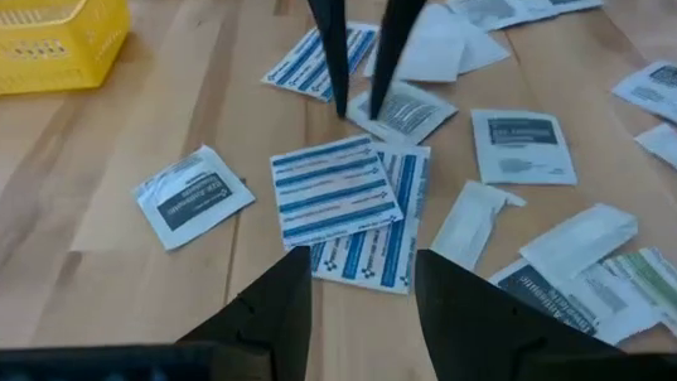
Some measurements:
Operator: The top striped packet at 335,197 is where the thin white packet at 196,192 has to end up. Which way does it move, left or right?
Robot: Right
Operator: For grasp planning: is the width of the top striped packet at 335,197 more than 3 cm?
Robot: Yes
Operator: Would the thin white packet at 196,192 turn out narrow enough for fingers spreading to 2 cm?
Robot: No
